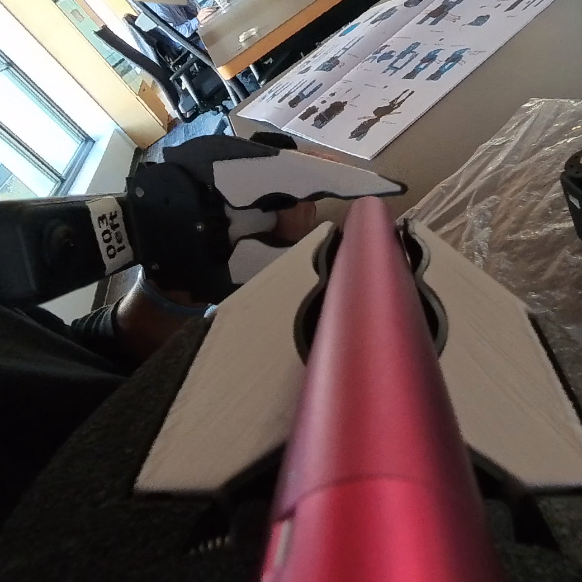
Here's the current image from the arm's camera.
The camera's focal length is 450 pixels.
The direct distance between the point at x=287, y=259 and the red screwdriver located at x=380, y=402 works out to 59 millimeters.
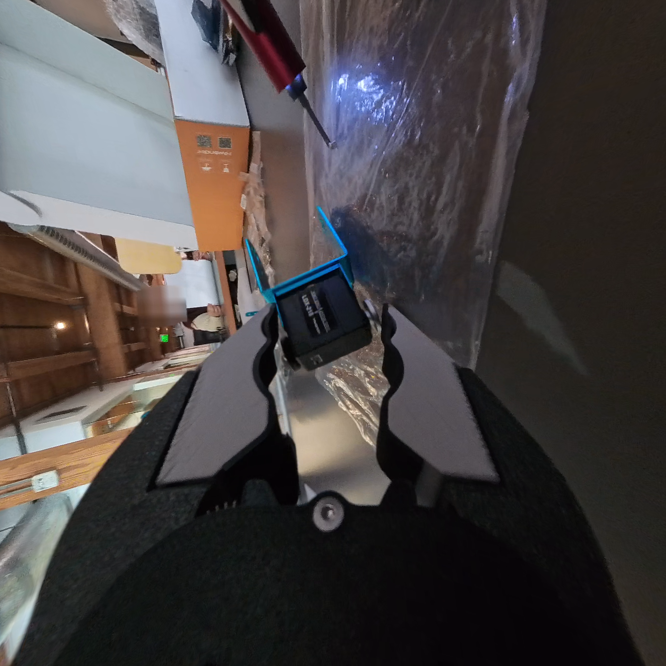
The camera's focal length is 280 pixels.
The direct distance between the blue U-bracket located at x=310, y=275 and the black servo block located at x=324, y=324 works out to 32 millimeters.
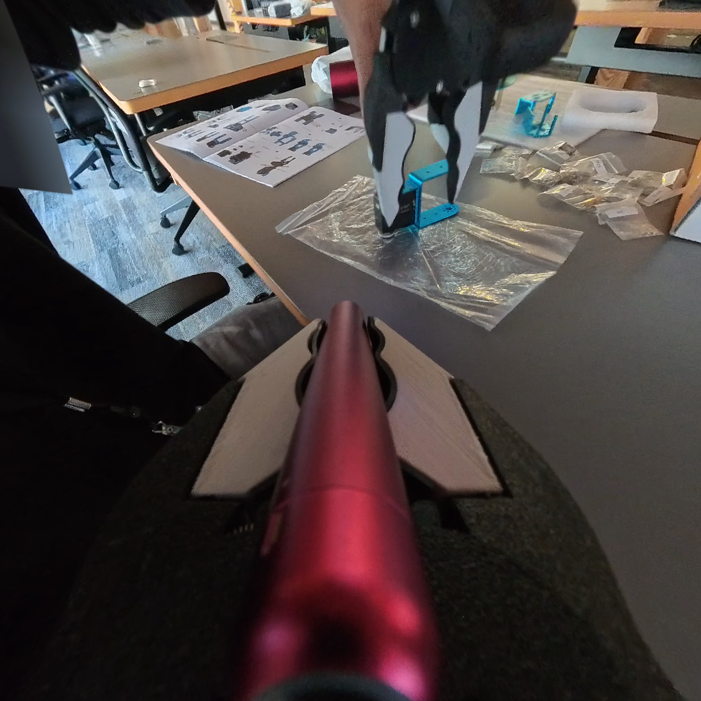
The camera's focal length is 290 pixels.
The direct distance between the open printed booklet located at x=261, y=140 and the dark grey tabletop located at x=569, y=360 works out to 635 millimeters.
